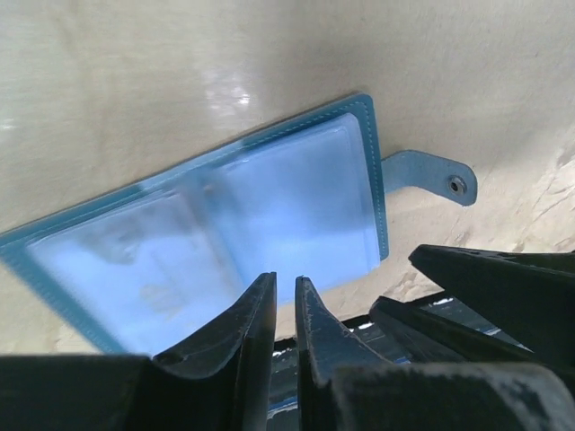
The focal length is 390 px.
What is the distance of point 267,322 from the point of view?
0.11m

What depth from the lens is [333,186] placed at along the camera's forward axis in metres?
0.18

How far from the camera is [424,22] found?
6.15 inches

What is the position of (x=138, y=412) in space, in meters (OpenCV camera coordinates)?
(-0.013, 0.017, 0.033)

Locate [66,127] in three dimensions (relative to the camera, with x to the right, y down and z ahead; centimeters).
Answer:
(-7.4, -2.9, 13.3)

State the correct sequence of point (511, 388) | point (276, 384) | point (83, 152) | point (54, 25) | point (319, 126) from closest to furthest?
point (511, 388), point (54, 25), point (83, 152), point (319, 126), point (276, 384)

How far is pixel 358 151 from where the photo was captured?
174mm

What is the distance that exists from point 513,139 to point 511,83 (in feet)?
0.12

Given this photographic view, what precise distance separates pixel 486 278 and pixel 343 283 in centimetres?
9.4

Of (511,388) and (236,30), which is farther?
(236,30)

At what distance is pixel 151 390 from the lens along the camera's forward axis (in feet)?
0.12

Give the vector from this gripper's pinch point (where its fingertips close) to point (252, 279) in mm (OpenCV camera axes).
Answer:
(-16, 7, 47)

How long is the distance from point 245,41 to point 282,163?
5.0 cm

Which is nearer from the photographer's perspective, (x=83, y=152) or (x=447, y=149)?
(x=83, y=152)

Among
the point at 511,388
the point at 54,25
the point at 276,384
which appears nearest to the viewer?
the point at 511,388

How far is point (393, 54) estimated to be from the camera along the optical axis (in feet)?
0.52

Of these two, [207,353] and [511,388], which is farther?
[207,353]

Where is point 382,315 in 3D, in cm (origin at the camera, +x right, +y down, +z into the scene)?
(3.6, 3.8, 14.5)

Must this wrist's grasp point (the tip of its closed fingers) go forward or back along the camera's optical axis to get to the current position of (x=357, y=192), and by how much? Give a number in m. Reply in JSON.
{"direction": "forward", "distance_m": 0.039}

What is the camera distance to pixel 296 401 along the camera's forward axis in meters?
0.28

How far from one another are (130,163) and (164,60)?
40 mm

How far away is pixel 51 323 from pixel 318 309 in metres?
0.14

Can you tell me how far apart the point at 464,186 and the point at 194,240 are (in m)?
0.12

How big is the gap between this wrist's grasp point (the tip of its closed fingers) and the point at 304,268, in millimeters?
56

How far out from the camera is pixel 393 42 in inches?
6.16

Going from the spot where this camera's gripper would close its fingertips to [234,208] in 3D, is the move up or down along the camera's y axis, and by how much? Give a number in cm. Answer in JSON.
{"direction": "up", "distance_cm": 2.8}

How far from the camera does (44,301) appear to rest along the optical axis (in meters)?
0.17
